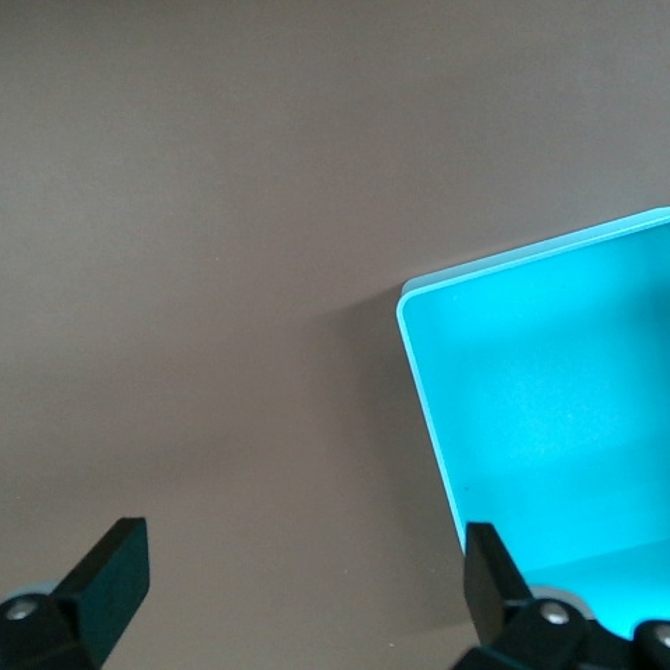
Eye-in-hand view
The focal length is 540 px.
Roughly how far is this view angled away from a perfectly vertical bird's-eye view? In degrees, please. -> approximately 14 deg
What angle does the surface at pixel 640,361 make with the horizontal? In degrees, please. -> approximately 0 deg
